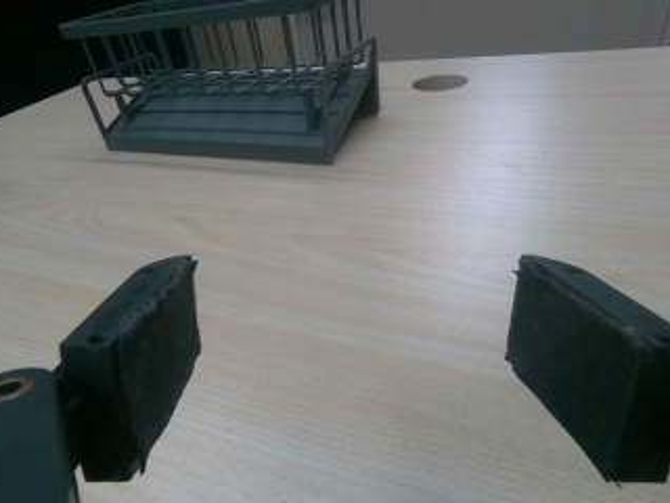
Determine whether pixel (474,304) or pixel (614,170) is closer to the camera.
pixel (474,304)
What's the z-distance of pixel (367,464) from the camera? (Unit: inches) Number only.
6.2
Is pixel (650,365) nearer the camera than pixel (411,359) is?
yep
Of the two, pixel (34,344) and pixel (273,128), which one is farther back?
pixel (273,128)
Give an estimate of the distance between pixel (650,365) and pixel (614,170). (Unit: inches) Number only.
11.0
